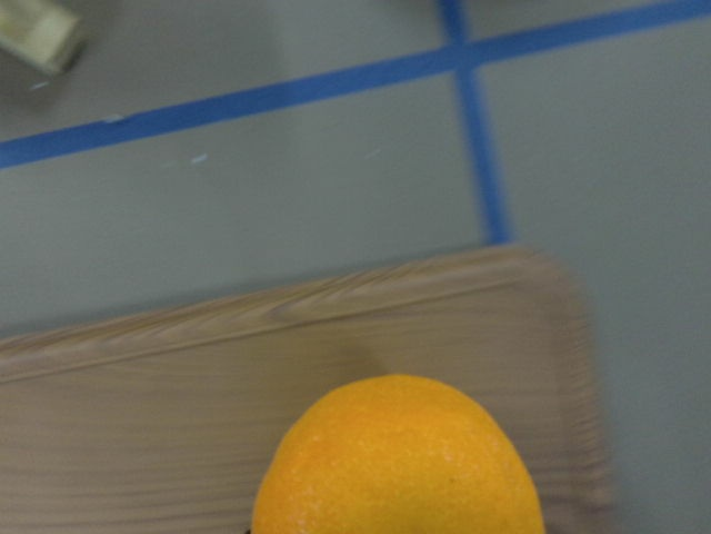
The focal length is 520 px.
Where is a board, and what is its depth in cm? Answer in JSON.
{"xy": [167, 389], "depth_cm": 17.9}
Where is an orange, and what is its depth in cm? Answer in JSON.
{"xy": [400, 462], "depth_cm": 13.4}
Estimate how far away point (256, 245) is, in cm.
19.8
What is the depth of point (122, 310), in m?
0.19
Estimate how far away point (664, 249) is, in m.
0.21
